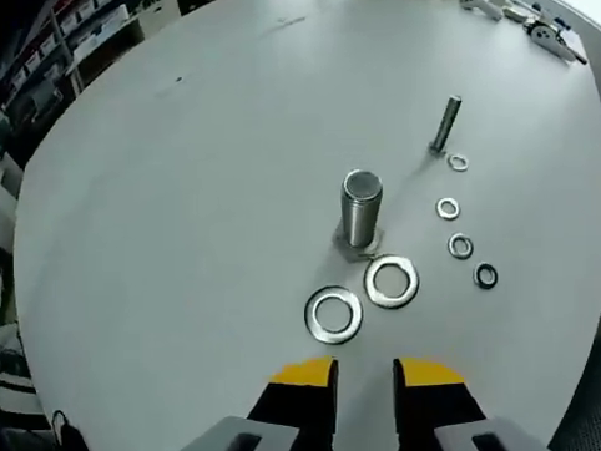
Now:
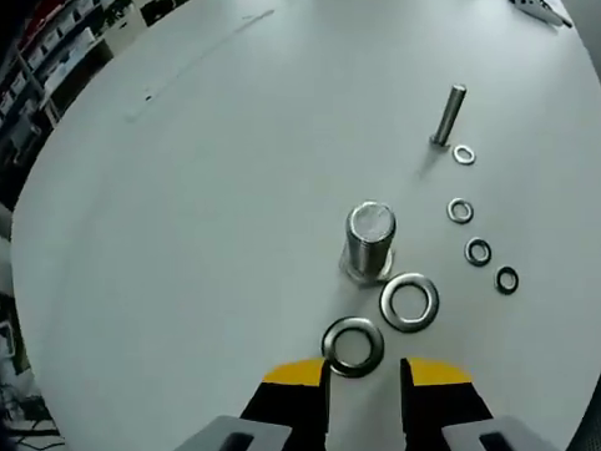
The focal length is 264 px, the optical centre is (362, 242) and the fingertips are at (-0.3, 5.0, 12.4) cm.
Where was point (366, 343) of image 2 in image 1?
[346, 313]
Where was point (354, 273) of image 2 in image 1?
[344, 245]
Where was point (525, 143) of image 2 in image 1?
[519, 160]
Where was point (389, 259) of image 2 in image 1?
[377, 237]
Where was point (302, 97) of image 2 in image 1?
[319, 97]
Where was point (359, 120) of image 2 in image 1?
[368, 122]
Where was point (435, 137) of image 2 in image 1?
[433, 143]
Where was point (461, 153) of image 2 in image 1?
[456, 161]
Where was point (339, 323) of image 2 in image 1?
[323, 291]
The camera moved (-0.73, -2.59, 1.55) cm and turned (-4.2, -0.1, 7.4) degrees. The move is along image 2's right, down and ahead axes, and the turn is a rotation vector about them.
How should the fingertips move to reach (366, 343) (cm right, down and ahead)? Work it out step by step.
In image 1: (346, 313)
Lens distortion: too large to triangulate
Depth ≈ 14.7 cm
Right of the camera ≈ 0.2 cm
Down from the camera ≈ 5.9 cm
From the fingertips = (right, down, depth) - fingertips = (0.2, 5.9, 14.7) - (-0.3, 5.0, 12.4) = (0.5, 0.9, 2.3) cm
Would the fingertips close on that exact spot? no
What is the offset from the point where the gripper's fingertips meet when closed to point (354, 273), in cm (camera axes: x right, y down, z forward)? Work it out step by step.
In image 1: (344, 245)
Lens distortion: small
Without the rotation = (344, 245) rotated by (4.2, 0.1, -7.4) degrees = (344, 228)
Parallax in y = 228 - 273 = -45 px
Pixels from centre = 228 - 242 = -14 px
Depth = (focal length × move down - pixels from centre × move ahead) / parallax = (264 × (-2.59) - (-14) × 1.55) / (-45) = (-683.76 - (-21.7)) / (-45) = -662.06 / (-45) = 14.7 cm
Right of the camera = (x - centre x) × depth / focal length = (354 - 362) × 14.7 / 264 = -0.4 cm
Down from the camera = (y - centre y) × depth / focal length = (273 - 242) × 14.7 / 264 = 1.7 cm
From the fingertips = (right, down, depth) - fingertips = (-0.4, 1.7, 14.7) - (-0.3, 5.0, 12.4) = (-0.1, -3.3, 2.3) cm
Would the fingertips close on that exact spot? no
